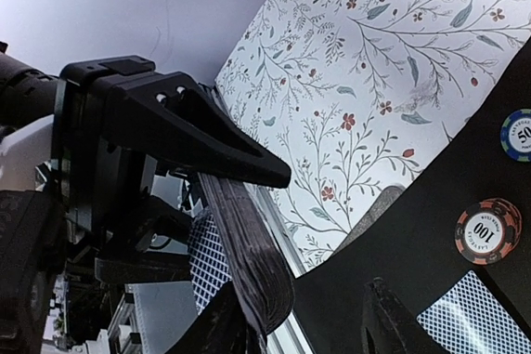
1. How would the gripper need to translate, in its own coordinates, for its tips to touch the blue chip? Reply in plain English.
Should be 163 mm right, 3 mm up and 106 mm forward.
